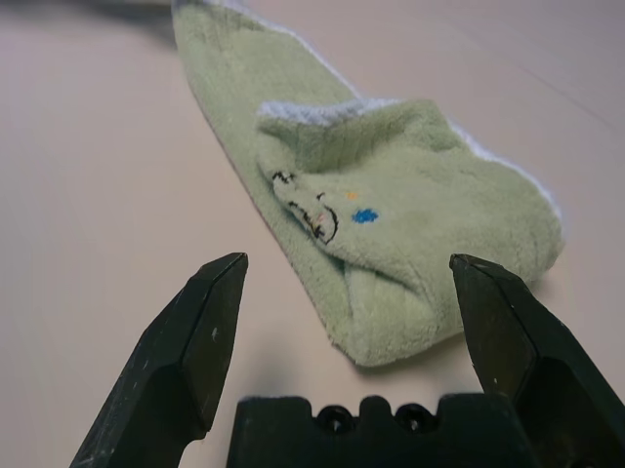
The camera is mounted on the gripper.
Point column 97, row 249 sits 184 millimetres from the camera.
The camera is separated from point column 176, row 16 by 328 millimetres.
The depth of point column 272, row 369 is 164 millimetres.
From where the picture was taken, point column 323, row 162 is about 214 millimetres away.
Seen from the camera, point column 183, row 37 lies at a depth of 317 millimetres.
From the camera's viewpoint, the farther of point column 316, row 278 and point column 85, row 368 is point column 316, row 278.
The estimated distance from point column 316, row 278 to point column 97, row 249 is 107 millimetres.
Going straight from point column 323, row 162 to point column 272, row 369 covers 111 millimetres.
